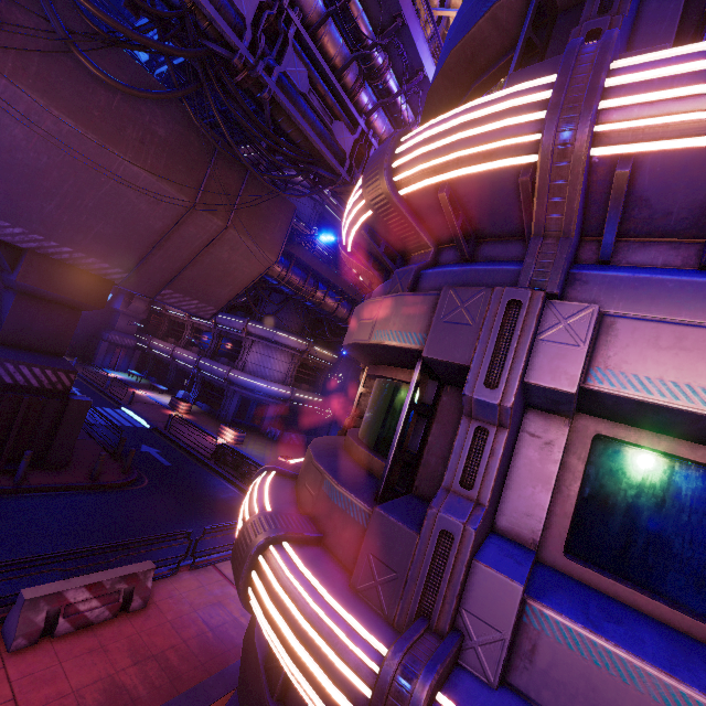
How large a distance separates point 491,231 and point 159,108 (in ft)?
40.9

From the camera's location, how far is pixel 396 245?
4.96 metres

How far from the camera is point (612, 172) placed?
2.74 m

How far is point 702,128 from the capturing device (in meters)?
2.30

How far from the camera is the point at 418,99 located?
1460cm

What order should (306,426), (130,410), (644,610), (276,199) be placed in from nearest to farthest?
(644,610) < (276,199) < (130,410) < (306,426)

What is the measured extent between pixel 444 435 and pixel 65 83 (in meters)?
13.0

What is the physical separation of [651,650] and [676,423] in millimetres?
1583

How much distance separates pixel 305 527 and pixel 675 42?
6.49m

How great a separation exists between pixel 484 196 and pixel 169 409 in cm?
3076

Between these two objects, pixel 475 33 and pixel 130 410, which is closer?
pixel 475 33

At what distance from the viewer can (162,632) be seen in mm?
7824

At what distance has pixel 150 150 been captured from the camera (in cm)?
1126

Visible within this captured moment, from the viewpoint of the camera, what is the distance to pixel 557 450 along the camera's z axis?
320 centimetres

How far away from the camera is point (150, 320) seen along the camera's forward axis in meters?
43.4

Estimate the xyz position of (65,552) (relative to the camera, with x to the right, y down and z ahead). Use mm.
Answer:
(-6093, 4222, 7484)

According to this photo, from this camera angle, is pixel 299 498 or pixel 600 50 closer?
pixel 600 50

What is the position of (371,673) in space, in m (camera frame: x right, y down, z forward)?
(0.13, 2.21, 2.44)

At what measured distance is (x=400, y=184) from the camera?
3.95 meters

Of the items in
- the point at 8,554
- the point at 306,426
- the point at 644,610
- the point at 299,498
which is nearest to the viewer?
the point at 644,610

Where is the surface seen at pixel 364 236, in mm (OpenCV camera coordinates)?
(165, -1660, 5035)

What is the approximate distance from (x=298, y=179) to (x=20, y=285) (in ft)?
105

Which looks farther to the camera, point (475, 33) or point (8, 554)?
point (8, 554)
